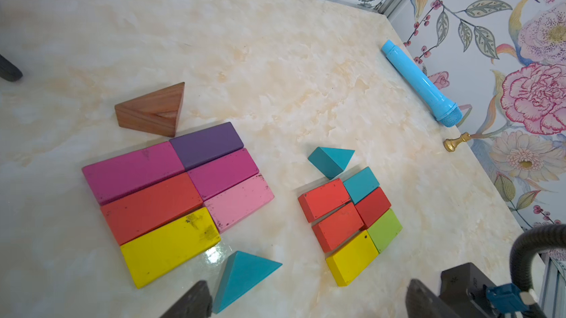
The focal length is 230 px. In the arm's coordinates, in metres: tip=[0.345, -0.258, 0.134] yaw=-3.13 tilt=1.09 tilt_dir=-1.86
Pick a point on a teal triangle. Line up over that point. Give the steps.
Teal triangle: at (249, 268)
Where the gripper would land: (235, 301)
Gap right in the picture ~ 0.000 m
Gap up in the picture ~ 0.020 m
Picture right, in the arm's axes = (cos(yaw), sin(yaw)) = (cos(-3.13), sin(-3.13)) = (-1.000, -0.012)
Picture up, in the arm's axes = (-sin(yaw), cos(yaw)) = (0.012, -1.000)
Move = gap right * picture right + gap up * picture up = 0.000 * (-1.000, -0.012) + 0.020 * (0.012, -1.000) = (0.000, -0.020) m
Target = tip + move = (0.345, -0.258) + (0.000, -0.020) = (0.345, -0.278) m
Distance to move = sqrt(0.000**2 + (-0.020)**2) = 0.02000 m
Lined up before the move (within 0.02 m)? 0.02000 >= 0.02, so no
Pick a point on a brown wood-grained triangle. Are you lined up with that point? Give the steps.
Brown wood-grained triangle: at (149, 113)
Where the gripper would land: (235, 301)
Gap right in the picture ~ -0.098 m
Gap up in the picture ~ 0.124 m
Picture right, in the arm's axes = (cos(yaw), sin(yaw)) = (cos(-3.13), sin(-3.13)) = (-1.000, -0.012)
Picture up, in the arm's axes = (-sin(yaw), cos(yaw)) = (0.012, -1.000)
Move = gap right * picture right + gap up * picture up = -0.098 * (-1.000, -0.012) + 0.124 * (0.012, -1.000) = (0.099, -0.123) m
Target = tip + move = (0.345, -0.258) + (0.099, -0.123) = (0.444, -0.381) m
Distance to move = sqrt(0.099**2 + (-0.123)**2) = 0.158 m
Lined up (within 0.02 m)? 0.158 >= 0.02, so no
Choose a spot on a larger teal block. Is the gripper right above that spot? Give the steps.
Larger teal block: at (361, 183)
Where the gripper would land: (235, 301)
Gap right in the picture ~ 0.139 m
Gap up in the picture ~ 0.128 m
Picture right, in the arm's axes = (cos(yaw), sin(yaw)) = (cos(-3.13), sin(-3.13)) = (-1.000, -0.012)
Picture up, in the arm's axes = (-sin(yaw), cos(yaw)) = (0.012, -1.000)
Move = gap right * picture right + gap up * picture up = 0.139 * (-1.000, -0.012) + 0.128 * (0.012, -1.000) = (-0.137, -0.130) m
Target = tip + move = (0.345, -0.258) + (-0.137, -0.130) = (0.208, -0.388) m
Distance to move = sqrt((-0.137)**2 + (-0.130)**2) = 0.189 m
Lined up (within 0.02 m)? 0.189 >= 0.02, so no
